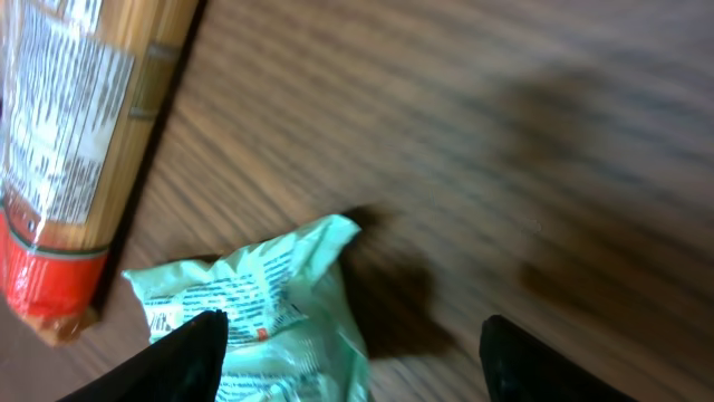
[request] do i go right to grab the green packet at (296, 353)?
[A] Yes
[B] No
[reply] B
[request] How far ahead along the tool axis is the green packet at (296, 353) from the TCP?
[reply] 0.7 centimeters
